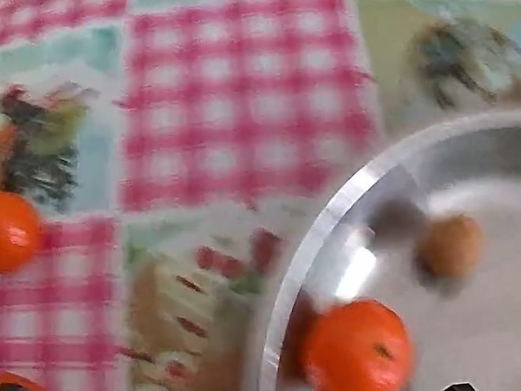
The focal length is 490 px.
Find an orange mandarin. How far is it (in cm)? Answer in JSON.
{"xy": [356, 353], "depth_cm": 15.7}
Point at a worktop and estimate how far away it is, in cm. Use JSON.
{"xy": [234, 87], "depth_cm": 23.3}
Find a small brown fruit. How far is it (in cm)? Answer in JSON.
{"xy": [449, 245], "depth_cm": 17.8}
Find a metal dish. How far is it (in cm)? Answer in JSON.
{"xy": [512, 149], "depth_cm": 18.4}
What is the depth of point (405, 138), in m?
0.179
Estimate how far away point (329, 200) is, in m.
0.175
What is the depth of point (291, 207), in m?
0.212
